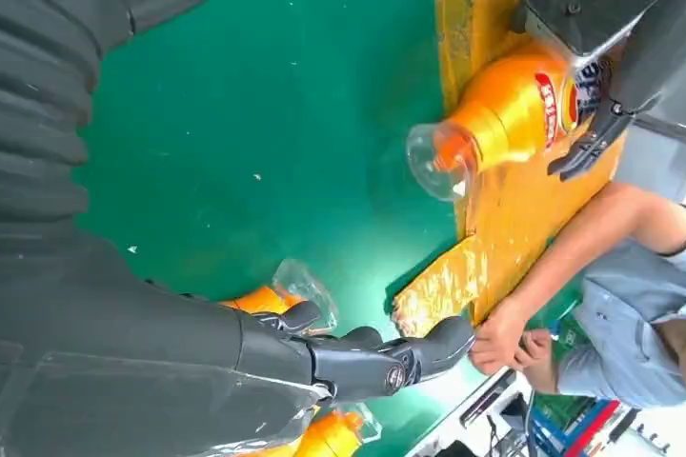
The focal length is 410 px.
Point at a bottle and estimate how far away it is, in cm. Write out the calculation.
Pixel: (528, 100)
Edge pixels: (479, 73), (536, 152)
Size in the image = sqrt((536 - 479)^2 + (152 - 73)^2) = 97 px
True size ≈ 7.9 cm
Depth = focal length * true size / size in the image = 410 * 7.9 / 97 = 33.4 cm
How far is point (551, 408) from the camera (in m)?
2.37
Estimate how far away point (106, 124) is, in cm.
20.1
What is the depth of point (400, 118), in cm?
31.6
